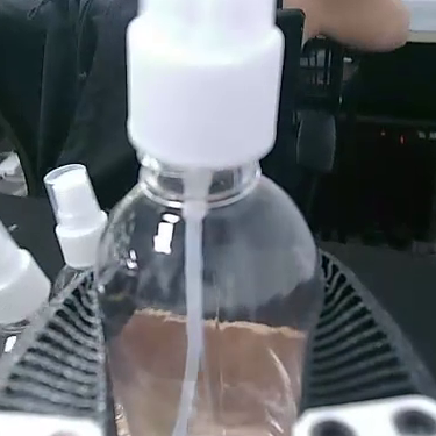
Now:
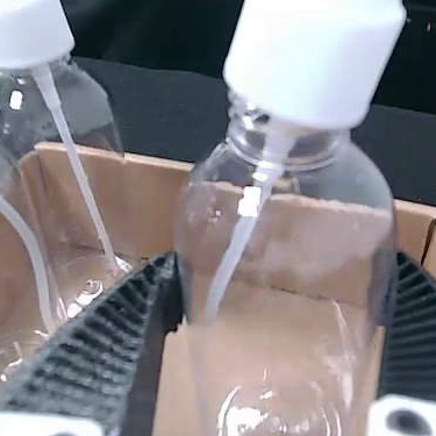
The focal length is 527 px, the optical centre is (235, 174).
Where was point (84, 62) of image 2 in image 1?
[102, 206]
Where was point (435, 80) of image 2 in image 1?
[413, 186]
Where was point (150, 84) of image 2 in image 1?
hidden
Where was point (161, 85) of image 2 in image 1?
hidden
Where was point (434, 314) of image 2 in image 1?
on the gripper
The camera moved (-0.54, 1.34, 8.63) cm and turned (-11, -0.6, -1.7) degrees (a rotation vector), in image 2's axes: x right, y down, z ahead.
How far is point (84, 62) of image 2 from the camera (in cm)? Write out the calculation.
In image 1: (102, 206)
Lens distortion: small
Without the rotation = (102, 206) rotated by (11, 0.6, 1.7) degrees = (108, 101)
Parallax in y = 101 - 62 = 39 px
Pixels from centre = 101 - 174 = -73 px
Depth = (focal length * move down - pixels from centre * move ahead) / parallax = (527 * 1.34 - (-73) * 8.63) / 39 = (706.18 - (-629.99)) / 39 = 1336.17 / 39 = 34.3 cm
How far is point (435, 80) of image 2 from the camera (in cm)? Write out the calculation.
In image 1: (413, 186)
Lens distortion: small
Without the rotation = (413, 186) rotated by (11, 0.6, 1.7) degrees = (423, 89)
Parallax in x = 423 - 435 = -12 px
Pixels from centre = 423 - 235 = 188 px
Depth = (focal length * move right - pixels from centre * move ahead) / parallax = (527 * (-0.54) - 188 * 8.63) / (-12) = (-284.58 - 1622.44) / (-12) = -1907.02 / (-12) = 158.9 cm
